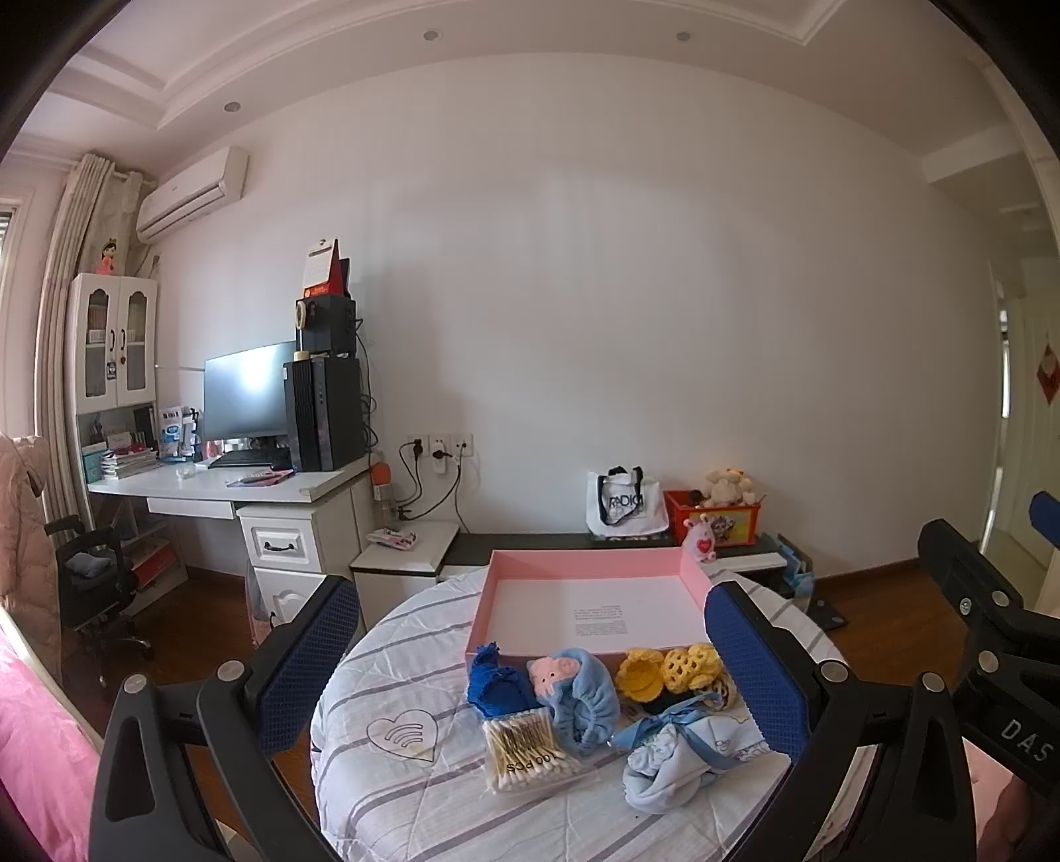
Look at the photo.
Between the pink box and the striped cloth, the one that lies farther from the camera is the pink box.
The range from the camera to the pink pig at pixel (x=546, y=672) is 28.6 cm.
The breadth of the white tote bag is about 25.3 cm.
